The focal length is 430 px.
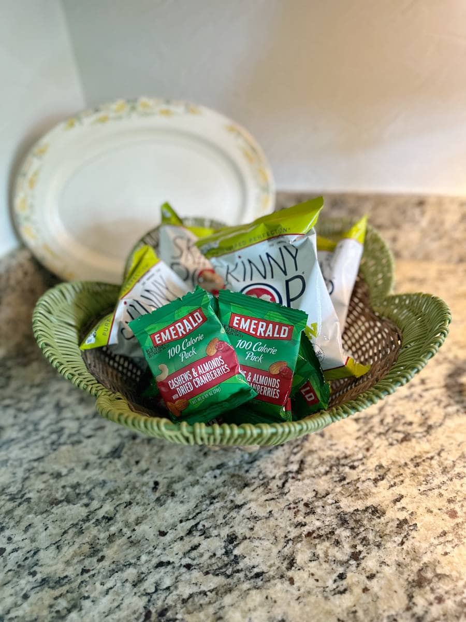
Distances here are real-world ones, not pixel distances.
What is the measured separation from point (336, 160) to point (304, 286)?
46cm

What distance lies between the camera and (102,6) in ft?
2.72

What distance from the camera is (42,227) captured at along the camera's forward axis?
0.84 metres

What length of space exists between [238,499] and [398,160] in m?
0.73

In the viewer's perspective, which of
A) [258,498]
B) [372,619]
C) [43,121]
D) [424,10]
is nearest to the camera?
[372,619]

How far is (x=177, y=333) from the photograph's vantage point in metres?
0.52

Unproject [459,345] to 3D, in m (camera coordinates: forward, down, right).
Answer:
(0.78, 0.06, 0.41)

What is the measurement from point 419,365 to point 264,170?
20.8 inches

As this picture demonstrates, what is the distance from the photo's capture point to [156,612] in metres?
0.42

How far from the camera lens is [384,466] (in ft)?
1.86

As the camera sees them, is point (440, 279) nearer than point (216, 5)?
No

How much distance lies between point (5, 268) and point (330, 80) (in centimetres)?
71

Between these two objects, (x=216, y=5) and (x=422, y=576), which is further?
(x=216, y=5)

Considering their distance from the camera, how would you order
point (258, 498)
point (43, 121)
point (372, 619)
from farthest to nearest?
1. point (43, 121)
2. point (258, 498)
3. point (372, 619)

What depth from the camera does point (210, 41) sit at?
0.83 m

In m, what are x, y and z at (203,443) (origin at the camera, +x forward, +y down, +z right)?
(0.42, 0.13, -0.03)

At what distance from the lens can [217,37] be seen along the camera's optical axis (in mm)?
817

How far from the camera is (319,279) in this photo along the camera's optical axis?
0.57 metres

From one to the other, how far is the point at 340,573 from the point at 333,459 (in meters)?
0.15

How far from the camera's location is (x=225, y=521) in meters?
0.50

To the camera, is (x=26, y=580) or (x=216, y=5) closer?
(x=26, y=580)

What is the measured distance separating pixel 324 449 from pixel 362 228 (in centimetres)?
36

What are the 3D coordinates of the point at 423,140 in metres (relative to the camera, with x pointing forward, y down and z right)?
(0.85, -0.34, 0.38)
